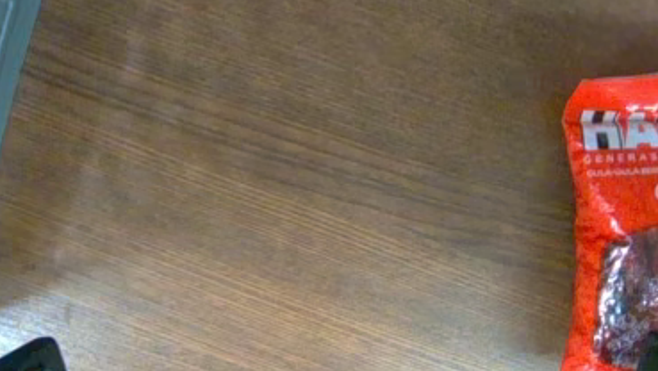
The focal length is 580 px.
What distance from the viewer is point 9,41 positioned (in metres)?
0.269

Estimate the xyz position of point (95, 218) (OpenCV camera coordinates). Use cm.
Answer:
(-12.1, 1.7, 30.8)

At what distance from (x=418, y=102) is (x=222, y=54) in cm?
10.1

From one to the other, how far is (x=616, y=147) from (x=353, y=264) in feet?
0.459

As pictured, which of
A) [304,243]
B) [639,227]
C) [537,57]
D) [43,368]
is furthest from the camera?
[304,243]

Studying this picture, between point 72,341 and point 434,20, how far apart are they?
0.255 m

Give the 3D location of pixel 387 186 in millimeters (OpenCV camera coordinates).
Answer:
(30, 0, 296)

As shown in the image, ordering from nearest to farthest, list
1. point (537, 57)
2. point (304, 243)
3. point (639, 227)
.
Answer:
point (639, 227), point (537, 57), point (304, 243)

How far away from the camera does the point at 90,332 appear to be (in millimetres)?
320

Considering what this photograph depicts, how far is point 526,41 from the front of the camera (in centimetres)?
27.9

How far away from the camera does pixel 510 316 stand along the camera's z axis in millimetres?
304

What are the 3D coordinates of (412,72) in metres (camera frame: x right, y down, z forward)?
(0.042, -0.056, 0.285)

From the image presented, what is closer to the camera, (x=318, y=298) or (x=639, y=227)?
(x=639, y=227)

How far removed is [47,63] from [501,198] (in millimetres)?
240

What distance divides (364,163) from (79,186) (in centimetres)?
14.8

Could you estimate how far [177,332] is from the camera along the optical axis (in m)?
0.317

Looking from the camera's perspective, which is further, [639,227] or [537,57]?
[537,57]

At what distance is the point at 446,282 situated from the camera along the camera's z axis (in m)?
0.303

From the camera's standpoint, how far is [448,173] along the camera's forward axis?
293 mm

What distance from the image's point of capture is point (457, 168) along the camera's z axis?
0.958ft

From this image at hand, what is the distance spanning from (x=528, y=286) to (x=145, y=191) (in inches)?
8.08

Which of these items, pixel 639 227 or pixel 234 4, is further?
pixel 234 4

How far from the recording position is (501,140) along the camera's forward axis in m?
0.288
